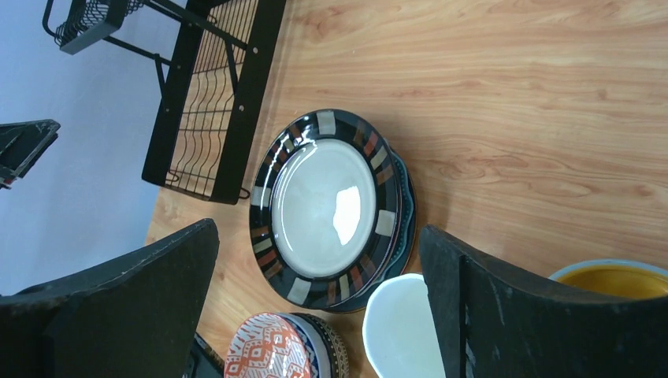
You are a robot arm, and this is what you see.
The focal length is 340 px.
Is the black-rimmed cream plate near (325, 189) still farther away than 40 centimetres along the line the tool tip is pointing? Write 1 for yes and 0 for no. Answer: 0
